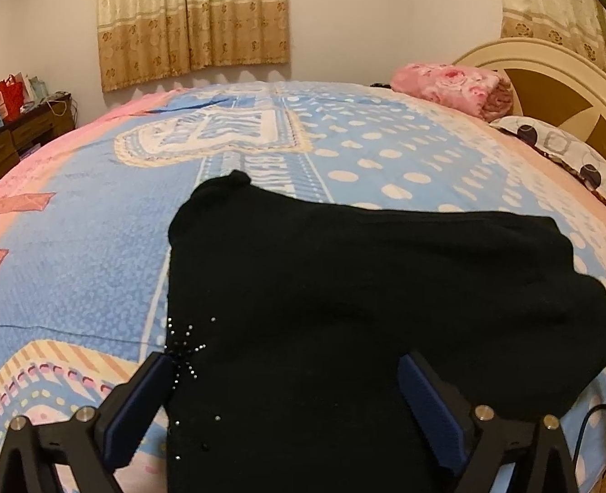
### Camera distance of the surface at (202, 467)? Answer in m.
I'd estimate 0.070 metres.

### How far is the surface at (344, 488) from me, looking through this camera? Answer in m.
The surface at (344, 488) sits about 0.065 metres away.

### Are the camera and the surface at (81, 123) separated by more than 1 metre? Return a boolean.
true

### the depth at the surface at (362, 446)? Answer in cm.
I'd estimate 7.7 centimetres.

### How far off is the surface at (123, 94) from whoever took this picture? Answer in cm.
Roughly 165.6 centimetres.

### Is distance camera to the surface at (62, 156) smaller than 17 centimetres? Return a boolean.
false

